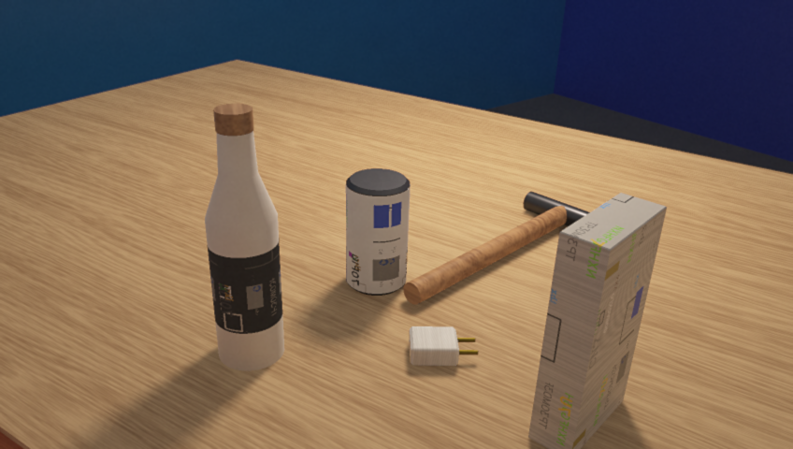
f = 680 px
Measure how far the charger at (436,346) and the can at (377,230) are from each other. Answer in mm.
around 137 mm
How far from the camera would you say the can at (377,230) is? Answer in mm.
around 688 mm
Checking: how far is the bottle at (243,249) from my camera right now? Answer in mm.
around 555 mm
